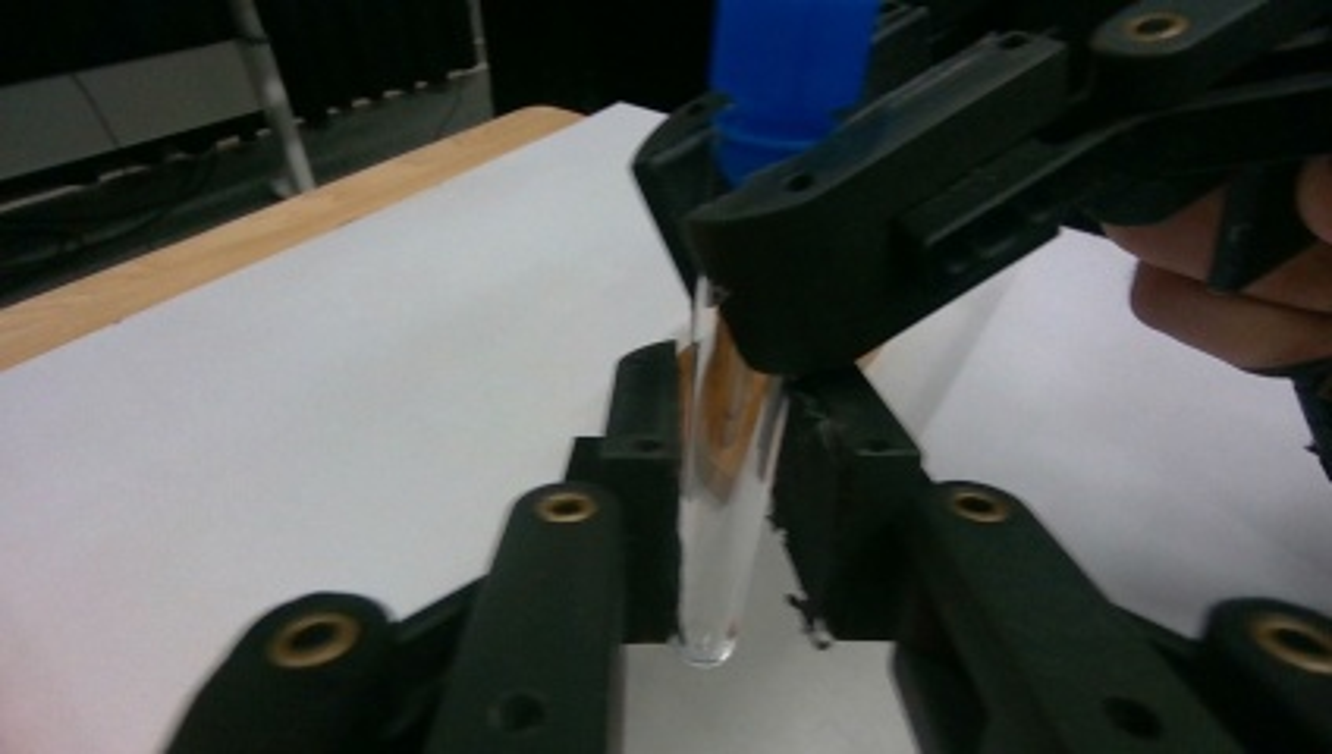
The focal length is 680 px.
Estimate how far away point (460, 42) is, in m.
2.374
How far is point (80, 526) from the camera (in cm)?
24.3
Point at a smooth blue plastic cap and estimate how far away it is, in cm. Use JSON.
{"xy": [790, 42], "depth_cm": 6.8}
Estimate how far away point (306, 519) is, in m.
0.249
